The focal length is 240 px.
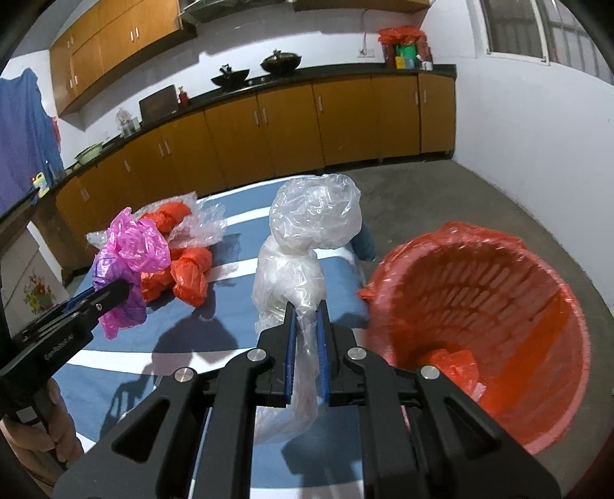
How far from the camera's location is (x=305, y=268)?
12.7 cm

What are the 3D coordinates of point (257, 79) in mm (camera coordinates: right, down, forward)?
(-360, -1245, 1377)

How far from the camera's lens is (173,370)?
18.6cm

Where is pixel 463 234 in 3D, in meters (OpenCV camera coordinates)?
(0.203, -0.020, 0.258)

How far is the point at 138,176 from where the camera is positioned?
4.864 feet

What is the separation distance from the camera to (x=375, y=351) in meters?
0.173

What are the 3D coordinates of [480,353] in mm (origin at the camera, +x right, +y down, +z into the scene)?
(298, 179, 297)

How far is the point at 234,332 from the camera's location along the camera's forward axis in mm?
218

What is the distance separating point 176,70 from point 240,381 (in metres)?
2.424

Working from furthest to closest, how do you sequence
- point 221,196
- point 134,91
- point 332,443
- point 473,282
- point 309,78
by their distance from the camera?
point 134,91 → point 309,78 → point 221,196 → point 473,282 → point 332,443

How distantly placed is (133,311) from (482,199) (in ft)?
5.389

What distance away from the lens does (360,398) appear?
62 mm

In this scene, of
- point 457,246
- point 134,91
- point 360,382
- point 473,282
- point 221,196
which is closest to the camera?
point 360,382

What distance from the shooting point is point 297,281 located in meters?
0.123

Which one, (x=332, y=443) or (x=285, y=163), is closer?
(x=332, y=443)

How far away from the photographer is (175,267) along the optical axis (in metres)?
0.228

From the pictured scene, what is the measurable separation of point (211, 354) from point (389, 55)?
2.330 meters

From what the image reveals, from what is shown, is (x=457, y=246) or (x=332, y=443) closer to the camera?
(x=332, y=443)

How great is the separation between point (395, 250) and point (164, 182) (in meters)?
1.854

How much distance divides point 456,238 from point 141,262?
332 mm

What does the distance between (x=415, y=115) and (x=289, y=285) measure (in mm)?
1863

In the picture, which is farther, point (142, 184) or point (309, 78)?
point (142, 184)

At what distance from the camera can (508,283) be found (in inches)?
9.54
